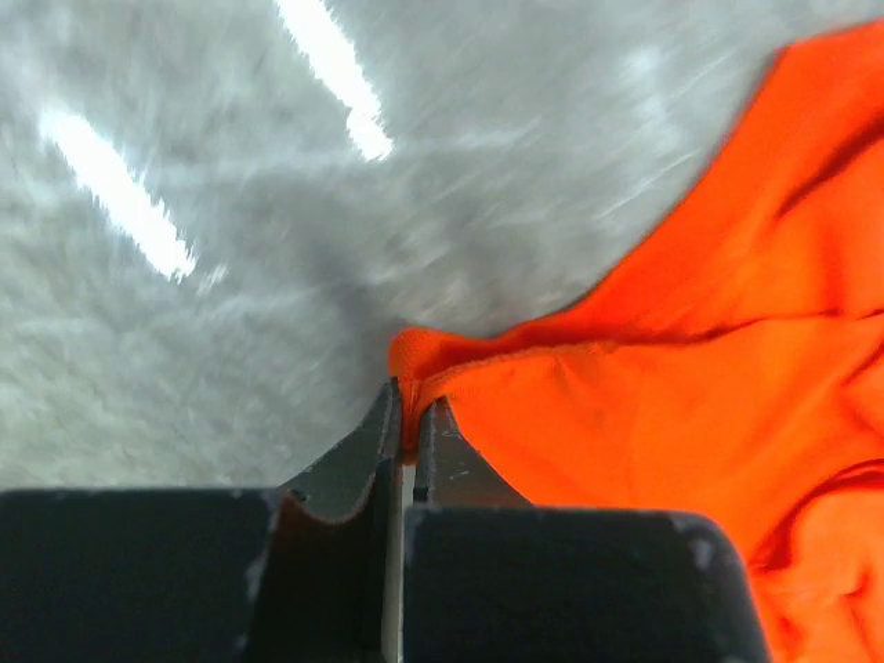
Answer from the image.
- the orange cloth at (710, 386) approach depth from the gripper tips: 3 centimetres.
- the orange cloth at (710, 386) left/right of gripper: Right.
